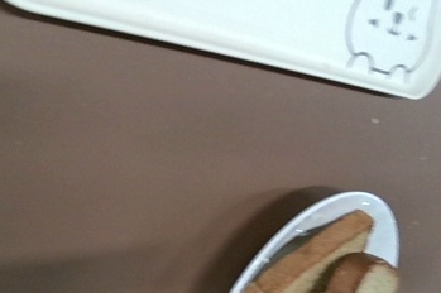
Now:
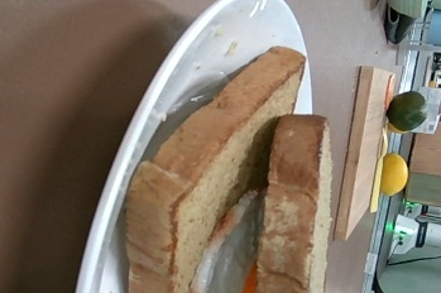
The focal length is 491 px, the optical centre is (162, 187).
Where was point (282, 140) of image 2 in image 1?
[337, 276]
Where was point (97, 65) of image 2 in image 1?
[241, 226]
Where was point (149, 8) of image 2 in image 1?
[277, 191]
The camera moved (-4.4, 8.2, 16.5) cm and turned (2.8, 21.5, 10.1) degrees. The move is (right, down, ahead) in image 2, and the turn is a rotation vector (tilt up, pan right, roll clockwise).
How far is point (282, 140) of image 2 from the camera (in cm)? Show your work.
In image 1: (337, 276)
Lens distortion: small
Without the rotation = (337, 276) rotated by (-2.8, -21.5, -10.1) degrees = (161, 280)
Disparity in y = 280 − 140 = 140 px
Pixels from centre = 280 − 187 = 93 px
Depth = (focal length × move down − pixels from centre × move ahead) ÷ disparity = (491 × 8.2 − 93 × 16.5) ÷ 140 = (4026.2 − 1534.5) ÷ 140 = 2491.7 ÷ 140 = 17.8 cm
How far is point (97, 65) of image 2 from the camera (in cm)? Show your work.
In image 1: (241, 226)
Lens distortion: small
Without the rotation = (241, 226) rotated by (-2.8, -21.5, -10.1) degrees = (63, 253)
Disparity in y = 253 − 65 = 188 px
Pixels from centre = 253 − 187 = 66 px
Depth = (focal length × move down − pixels from centre × move ahead) ÷ disparity = (491 × 8.2 − 66 × 16.5) ÷ 188 = (4026.2 − 1089) ÷ 188 = 2937.2 ÷ 188 = 15.6 cm
